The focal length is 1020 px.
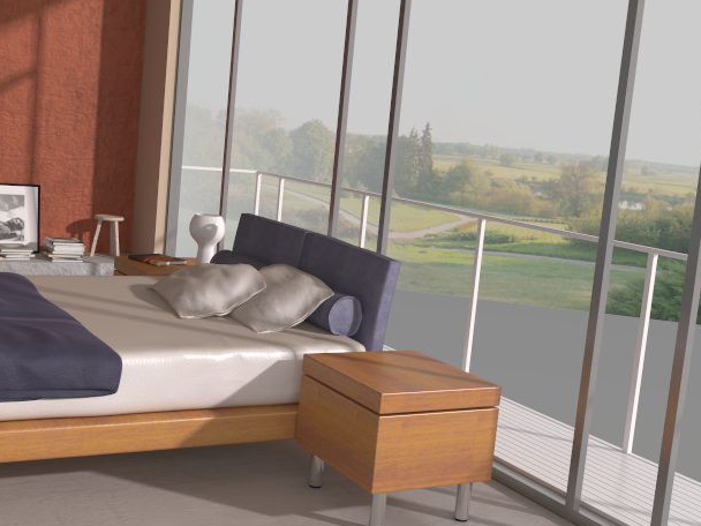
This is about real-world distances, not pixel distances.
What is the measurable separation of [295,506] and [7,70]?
17.4 feet

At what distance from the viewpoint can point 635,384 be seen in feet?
16.2

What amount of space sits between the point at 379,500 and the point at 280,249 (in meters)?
2.00

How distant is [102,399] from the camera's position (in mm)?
3974

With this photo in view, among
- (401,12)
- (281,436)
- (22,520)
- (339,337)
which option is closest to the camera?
(22,520)

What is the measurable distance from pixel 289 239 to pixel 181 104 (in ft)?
10.2

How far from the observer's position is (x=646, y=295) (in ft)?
16.1

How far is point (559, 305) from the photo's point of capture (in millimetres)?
24597

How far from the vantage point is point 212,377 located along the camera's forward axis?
420 centimetres

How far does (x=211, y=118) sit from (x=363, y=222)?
19.0 meters

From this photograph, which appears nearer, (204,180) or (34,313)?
(34,313)

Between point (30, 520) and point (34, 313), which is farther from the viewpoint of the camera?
point (34, 313)

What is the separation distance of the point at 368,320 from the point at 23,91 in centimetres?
466

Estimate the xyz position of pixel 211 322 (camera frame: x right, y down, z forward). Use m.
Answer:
(-0.64, 0.28, 4.73)

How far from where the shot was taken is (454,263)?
24.9 meters

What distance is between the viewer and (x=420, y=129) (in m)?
24.7

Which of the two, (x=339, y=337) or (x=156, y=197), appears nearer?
(x=339, y=337)

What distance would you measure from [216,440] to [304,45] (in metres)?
21.6

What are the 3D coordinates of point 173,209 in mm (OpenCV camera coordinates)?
(-1439, -436, 8295)

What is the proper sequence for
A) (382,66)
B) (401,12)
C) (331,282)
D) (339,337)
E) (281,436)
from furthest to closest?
1. (382,66)
2. (401,12)
3. (331,282)
4. (339,337)
5. (281,436)

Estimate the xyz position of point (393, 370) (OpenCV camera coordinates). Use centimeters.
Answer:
(17, 44, 414)

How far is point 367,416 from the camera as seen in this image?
384cm

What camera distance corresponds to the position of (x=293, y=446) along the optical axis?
484cm
